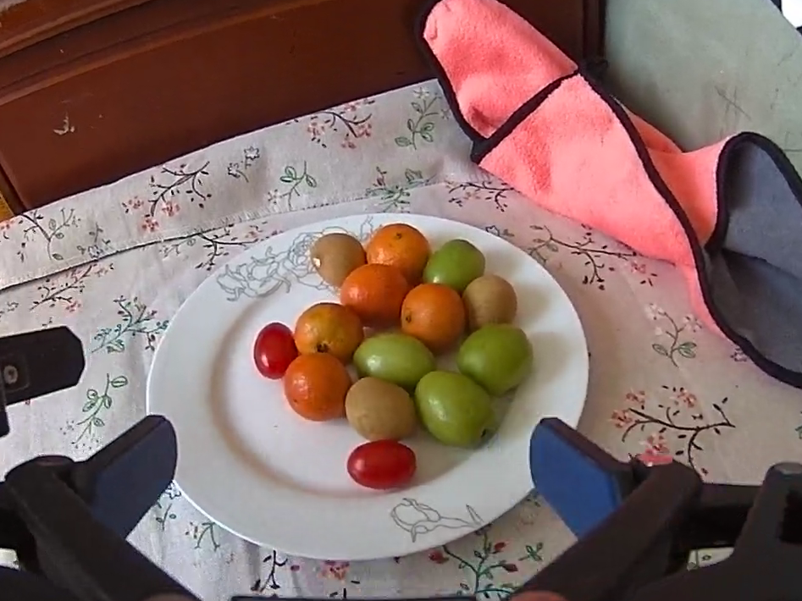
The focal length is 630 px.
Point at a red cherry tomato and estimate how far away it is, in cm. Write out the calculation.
Position in the image: (382, 466)
Opposite edges: (347, 465), (416, 465)
Apparent size = 416 − 347 = 69 px
Actual size ≈ 2.7 cm
Depth = focal length × actual size ÷ apparent size = 630 × 2.7 ÷ 69 = 24.7 cm
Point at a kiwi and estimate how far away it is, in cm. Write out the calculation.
Position in the image: (382, 412)
Opposite edges: (345, 409), (415, 409)
Apparent size = 415 − 345 = 70 px
Actual size ≈ 2.8 cm
Depth = focal length × actual size ÷ apparent size = 630 × 2.8 ÷ 70 = 25.2 cm
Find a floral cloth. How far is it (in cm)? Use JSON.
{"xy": [104, 263], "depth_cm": 40.2}
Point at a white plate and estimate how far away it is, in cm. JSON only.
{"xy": [268, 474], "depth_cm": 25.7}
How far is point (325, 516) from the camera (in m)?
0.234
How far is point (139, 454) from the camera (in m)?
0.113
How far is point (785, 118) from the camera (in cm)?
25.7
